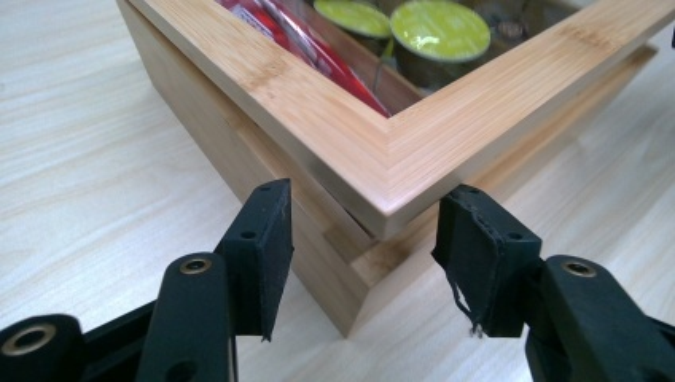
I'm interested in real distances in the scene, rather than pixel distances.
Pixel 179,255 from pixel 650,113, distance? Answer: Estimated: 36.9 cm.
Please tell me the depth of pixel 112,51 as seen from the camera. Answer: The depth is 27.9 cm.
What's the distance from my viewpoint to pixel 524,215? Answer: Looks like 21.7 cm.
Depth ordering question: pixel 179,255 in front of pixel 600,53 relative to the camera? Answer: No.
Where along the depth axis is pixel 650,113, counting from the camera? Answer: Somewhere near 28.2 cm.
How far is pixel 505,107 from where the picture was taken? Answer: That's 10.4 cm.
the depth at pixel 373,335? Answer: Estimated at 17.1 cm.
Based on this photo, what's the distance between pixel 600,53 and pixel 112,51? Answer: ~32.7 cm
